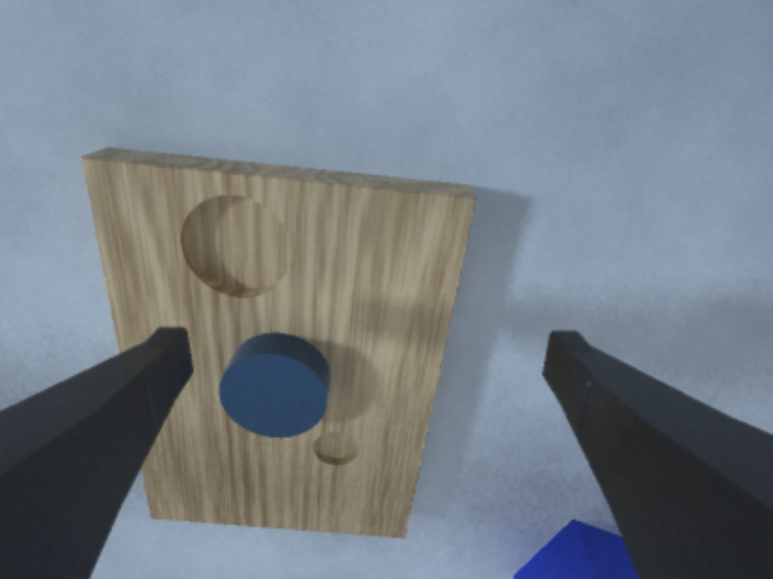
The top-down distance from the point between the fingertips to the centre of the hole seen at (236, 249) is 46 mm.
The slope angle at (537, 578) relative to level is 90°.
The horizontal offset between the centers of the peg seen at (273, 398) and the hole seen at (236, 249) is 51 mm.
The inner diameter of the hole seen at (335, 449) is 19 mm.
